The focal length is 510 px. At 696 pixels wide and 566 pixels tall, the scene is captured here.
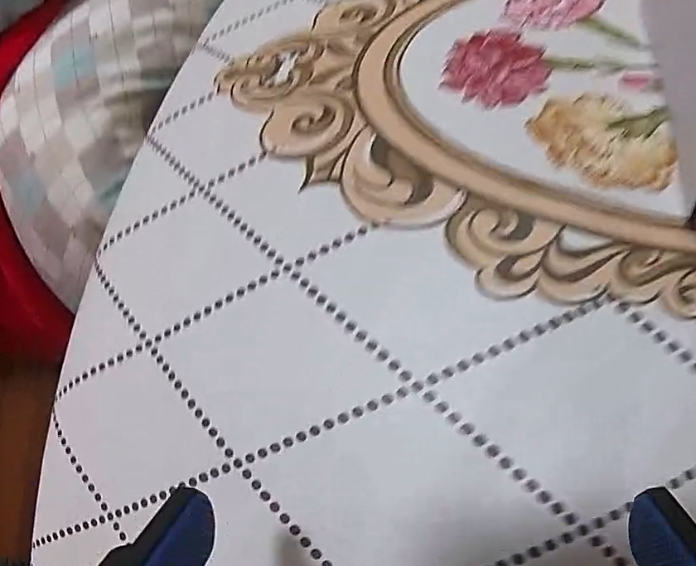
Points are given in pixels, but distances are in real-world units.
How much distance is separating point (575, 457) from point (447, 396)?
0.041 meters

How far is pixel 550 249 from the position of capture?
0.148 meters

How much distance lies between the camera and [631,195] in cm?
14.6

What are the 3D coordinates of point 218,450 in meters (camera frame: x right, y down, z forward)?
(-0.044, 0.054, 0.157)

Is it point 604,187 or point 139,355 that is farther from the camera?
point 139,355

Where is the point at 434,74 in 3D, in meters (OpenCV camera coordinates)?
(0.033, -0.086, 0.195)

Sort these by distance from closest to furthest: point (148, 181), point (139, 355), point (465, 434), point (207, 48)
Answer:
point (465, 434) < point (139, 355) < point (148, 181) < point (207, 48)

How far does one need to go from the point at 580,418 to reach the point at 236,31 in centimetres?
25.8

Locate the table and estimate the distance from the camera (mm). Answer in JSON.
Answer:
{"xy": [381, 377], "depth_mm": 149}

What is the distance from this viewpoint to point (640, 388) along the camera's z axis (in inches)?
4.81

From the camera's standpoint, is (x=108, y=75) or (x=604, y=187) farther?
(x=108, y=75)

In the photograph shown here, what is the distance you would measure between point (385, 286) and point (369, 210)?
30 millimetres

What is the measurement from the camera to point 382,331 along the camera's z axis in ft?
0.509

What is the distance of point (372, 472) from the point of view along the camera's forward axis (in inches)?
5.43

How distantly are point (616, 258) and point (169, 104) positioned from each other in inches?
8.83

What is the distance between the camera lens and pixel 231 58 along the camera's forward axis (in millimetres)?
246

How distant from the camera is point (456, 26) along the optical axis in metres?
0.205

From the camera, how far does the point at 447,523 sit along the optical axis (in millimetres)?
125
